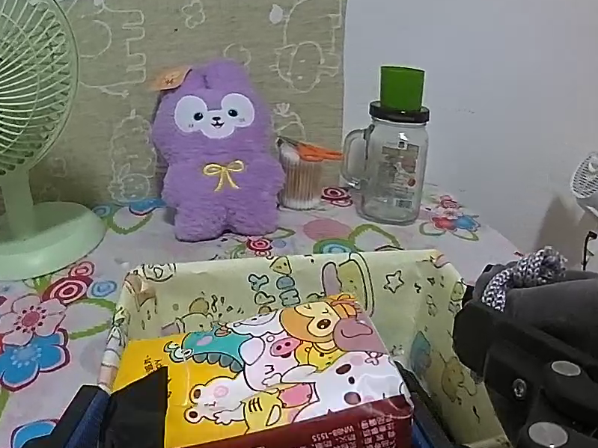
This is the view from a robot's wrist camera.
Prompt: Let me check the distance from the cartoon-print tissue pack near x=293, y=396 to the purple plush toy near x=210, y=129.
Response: The distance from the cartoon-print tissue pack near x=293, y=396 to the purple plush toy near x=210, y=129 is 17 inches.

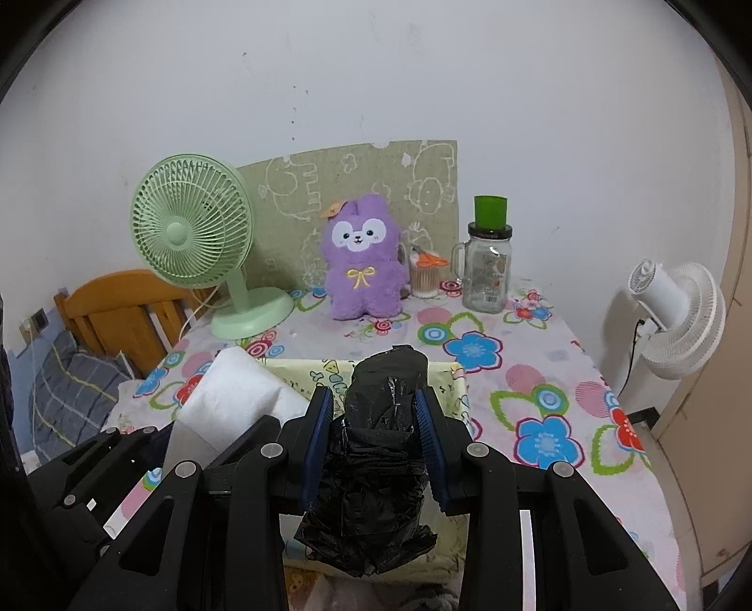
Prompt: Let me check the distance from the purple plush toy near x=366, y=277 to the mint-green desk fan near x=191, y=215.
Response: The distance from the purple plush toy near x=366, y=277 to the mint-green desk fan near x=191, y=215 is 11 inches.

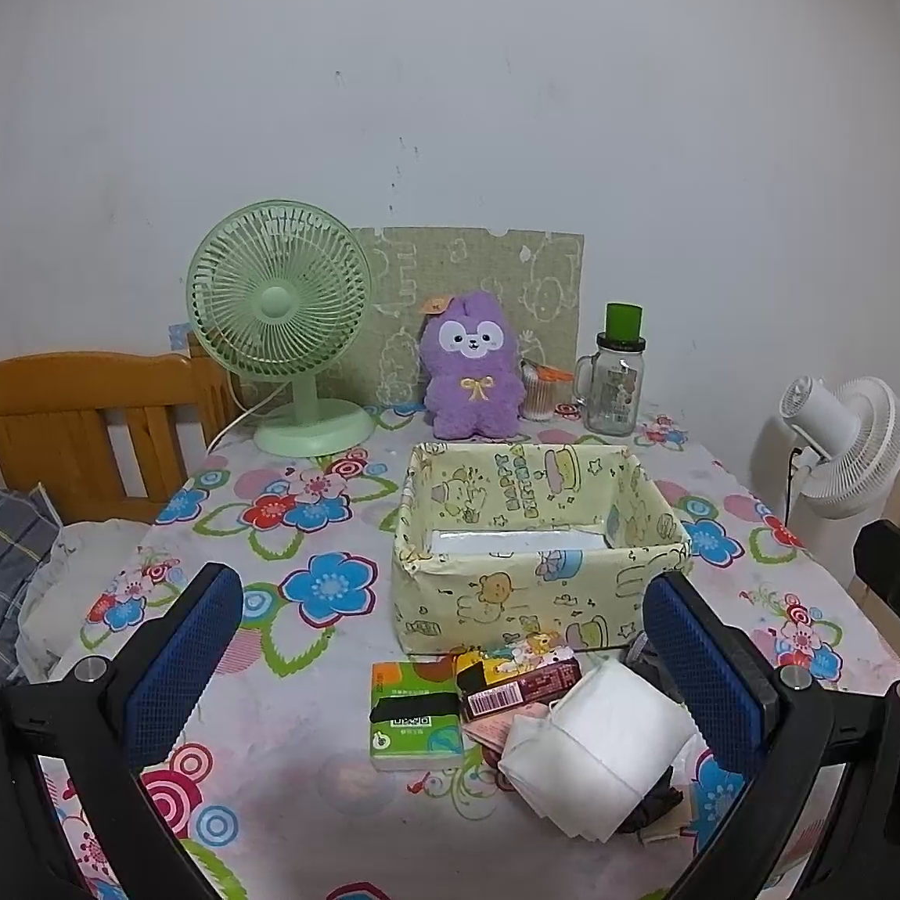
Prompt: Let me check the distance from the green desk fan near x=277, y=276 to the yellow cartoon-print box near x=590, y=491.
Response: The distance from the green desk fan near x=277, y=276 to the yellow cartoon-print box near x=590, y=491 is 15 inches.

